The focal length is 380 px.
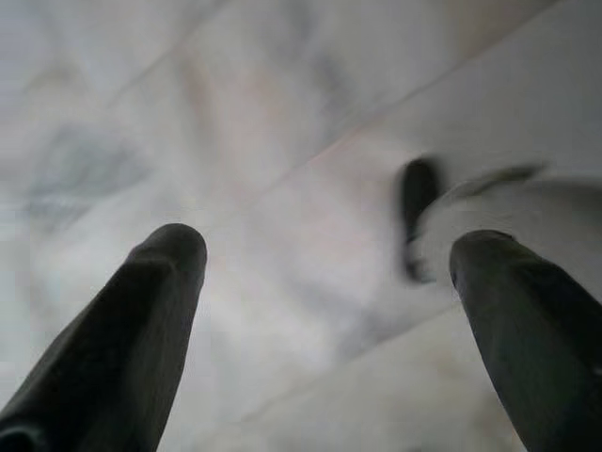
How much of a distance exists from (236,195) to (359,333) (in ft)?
1.086

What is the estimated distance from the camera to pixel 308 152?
2.145ft

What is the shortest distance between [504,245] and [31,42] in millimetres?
1106

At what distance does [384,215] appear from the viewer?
63.8 centimetres

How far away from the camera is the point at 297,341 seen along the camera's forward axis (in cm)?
70.5

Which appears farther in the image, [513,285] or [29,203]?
[29,203]

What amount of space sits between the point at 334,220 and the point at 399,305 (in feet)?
0.598

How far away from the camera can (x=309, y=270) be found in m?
0.679

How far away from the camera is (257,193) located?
683mm

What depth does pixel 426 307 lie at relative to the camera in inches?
25.23

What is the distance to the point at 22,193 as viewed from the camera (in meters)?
0.884

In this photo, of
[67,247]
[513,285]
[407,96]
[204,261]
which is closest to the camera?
[513,285]

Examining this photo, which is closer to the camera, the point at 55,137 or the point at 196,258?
the point at 196,258

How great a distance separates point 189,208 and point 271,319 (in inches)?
10.17

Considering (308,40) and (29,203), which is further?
(29,203)

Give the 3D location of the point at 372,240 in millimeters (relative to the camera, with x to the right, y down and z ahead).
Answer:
(116, 31, 647)

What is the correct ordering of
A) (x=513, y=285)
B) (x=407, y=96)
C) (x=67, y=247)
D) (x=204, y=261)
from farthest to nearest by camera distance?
(x=67, y=247)
(x=407, y=96)
(x=204, y=261)
(x=513, y=285)

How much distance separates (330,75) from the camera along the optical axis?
63.3 cm

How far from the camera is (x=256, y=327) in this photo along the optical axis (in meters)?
0.719

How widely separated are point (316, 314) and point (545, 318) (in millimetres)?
641

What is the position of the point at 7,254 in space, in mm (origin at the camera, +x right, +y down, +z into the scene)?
(-704, 78, 902)

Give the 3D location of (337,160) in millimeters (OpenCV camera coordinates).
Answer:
(57, -104, 645)

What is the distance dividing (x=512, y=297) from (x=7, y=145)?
111.6cm
